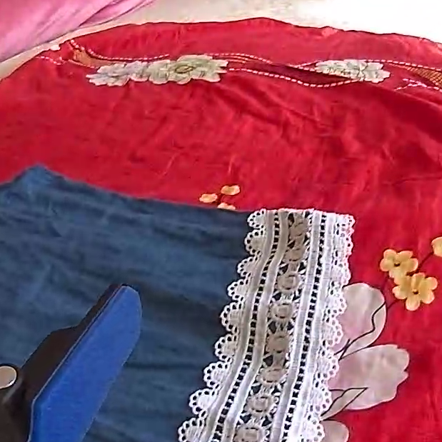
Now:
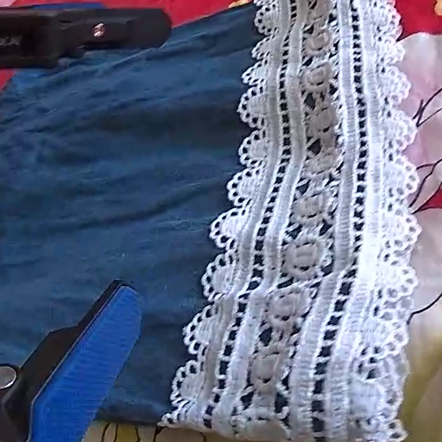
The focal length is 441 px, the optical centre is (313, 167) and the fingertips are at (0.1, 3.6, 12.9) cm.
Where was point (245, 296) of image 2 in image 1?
out of view
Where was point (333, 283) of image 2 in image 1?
out of view
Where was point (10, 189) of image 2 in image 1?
[18, 295]
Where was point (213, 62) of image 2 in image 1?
[208, 262]
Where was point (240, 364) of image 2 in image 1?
out of view
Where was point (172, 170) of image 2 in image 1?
[165, 341]
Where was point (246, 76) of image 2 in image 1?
[230, 290]
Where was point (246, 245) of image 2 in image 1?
[213, 417]
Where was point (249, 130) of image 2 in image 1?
[225, 332]
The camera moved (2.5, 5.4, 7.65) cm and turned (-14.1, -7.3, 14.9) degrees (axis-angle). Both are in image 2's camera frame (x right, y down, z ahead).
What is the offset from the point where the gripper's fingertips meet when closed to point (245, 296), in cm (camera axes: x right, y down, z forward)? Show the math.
In image 1: out of view, so can't triangulate
Depth ≈ 13.1 cm
Right of the camera ≈ -2.1 cm
Down from the camera ≈ 4.0 cm
Offset = (right, down, depth) − fingertips = (-2.1, 4.0, 13.1) − (0.1, 3.6, 12.9) = (-2.2, 0.4, 0.2) cm
Is that point where the fingertips would close? maybe
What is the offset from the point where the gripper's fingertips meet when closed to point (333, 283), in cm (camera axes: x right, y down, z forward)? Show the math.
In image 1: out of view, so can't triangulate
Depth ≈ 11.8 cm
Right of the camera = (x − centre x) × depth / focal length = (333 − 313) × 11.8 / 441 = 0.5 cm
Down from the camera = (y − centre y) × depth / focal length = (283 − 167) × 11.8 / 441 = 3.1 cm
Offset = (right, down, depth) − fingertips = (0.5, 3.1, 11.8) − (0.1, 3.6, 12.9) = (0.4, -0.5, -1.1) cm
Is that point where the fingertips would close? yes
